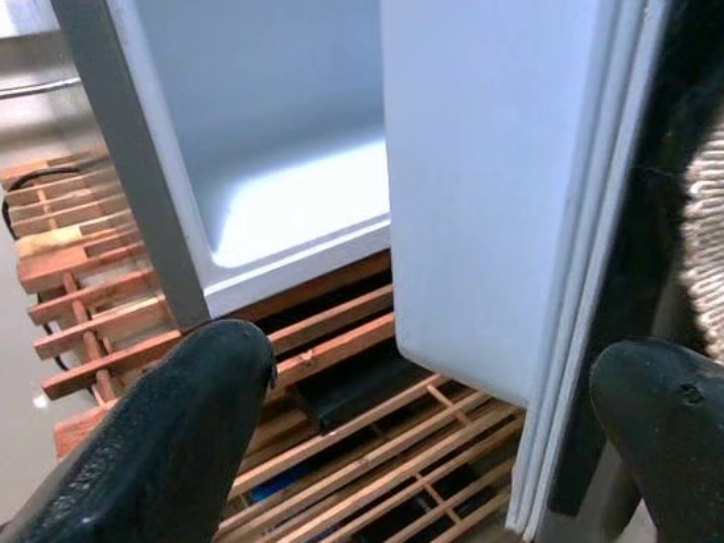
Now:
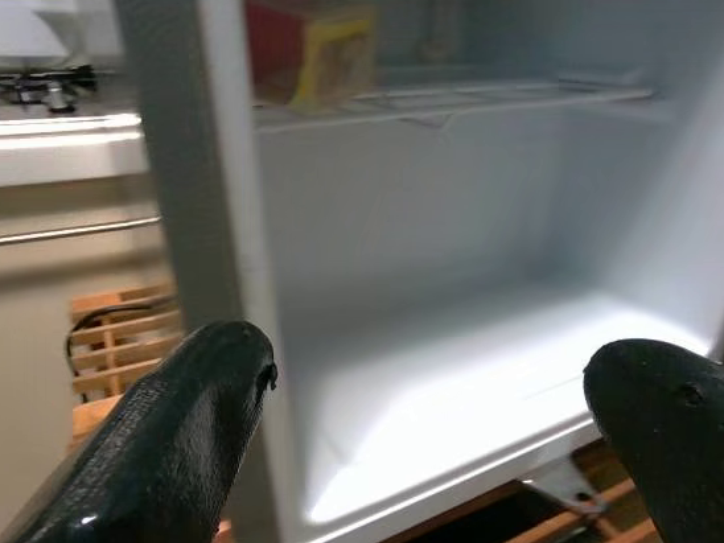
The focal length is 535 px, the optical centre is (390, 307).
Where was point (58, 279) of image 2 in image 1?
out of view
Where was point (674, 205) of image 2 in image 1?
out of view
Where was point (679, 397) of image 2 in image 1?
on the gripper
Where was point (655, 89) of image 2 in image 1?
out of view
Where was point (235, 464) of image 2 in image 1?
on the gripper
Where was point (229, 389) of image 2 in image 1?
on the gripper
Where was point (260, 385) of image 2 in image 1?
on the gripper
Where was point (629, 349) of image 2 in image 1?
on the gripper
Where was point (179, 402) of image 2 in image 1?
on the gripper
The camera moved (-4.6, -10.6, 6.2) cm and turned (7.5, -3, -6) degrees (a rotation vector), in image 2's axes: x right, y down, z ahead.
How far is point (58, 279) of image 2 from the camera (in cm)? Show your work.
Same point in image 1: out of view, so can't triangulate
Depth: about 54.7 cm
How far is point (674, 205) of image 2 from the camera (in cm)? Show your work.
Same point in image 1: out of view, so can't triangulate
Depth: about 42.4 cm
